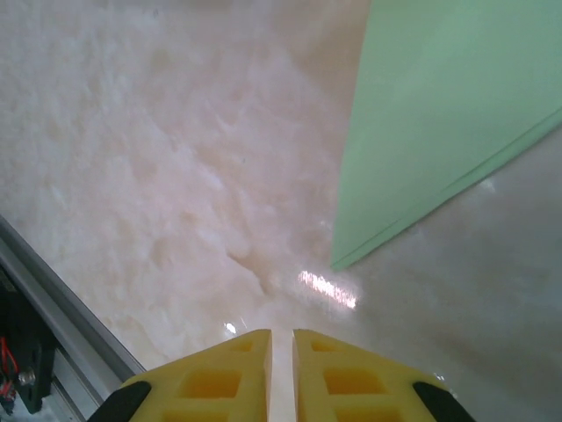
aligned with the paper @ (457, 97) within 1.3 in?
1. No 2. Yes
1
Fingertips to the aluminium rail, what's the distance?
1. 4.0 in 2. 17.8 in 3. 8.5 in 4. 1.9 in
3
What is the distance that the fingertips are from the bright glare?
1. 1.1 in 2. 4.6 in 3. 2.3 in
1
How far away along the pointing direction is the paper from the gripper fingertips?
1.0 in
